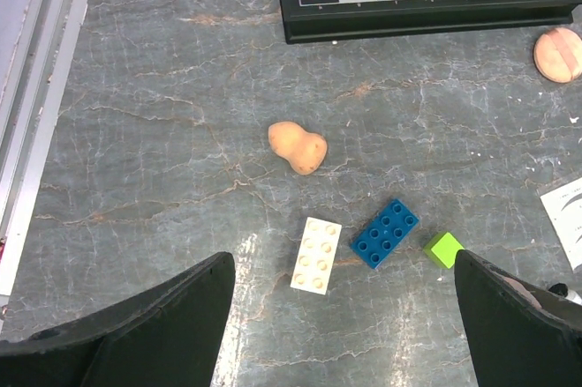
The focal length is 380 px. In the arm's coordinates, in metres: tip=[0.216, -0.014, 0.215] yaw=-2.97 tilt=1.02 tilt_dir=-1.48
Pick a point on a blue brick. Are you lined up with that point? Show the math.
Blue brick: at (395, 220)
Spot straight below the gripper: (319, 262)
Offset right in the image ~ 0.072 m
Offset up in the image ~ 0.038 m
Image right, in the arm's axes = (cos(yaw), sin(yaw)) = (cos(-2.97), sin(-2.97)) = (-0.985, -0.171)
Image up, in the arm's axes = (-sin(yaw), cos(yaw)) = (0.171, -0.985)
Move = offset right * image right + offset up * image up = 0.072 * (-0.985, -0.171) + 0.038 * (0.171, -0.985) = (-0.064, -0.050) m
New position = tip + move = (0.216, -0.014) + (-0.064, -0.050) = (0.152, -0.064) m
Length of the move = sqrt((-0.064)**2 + (-0.050)**2) = 0.081 m
Lined up (within 0.02 m)? 0.081 >= 0.02, so no
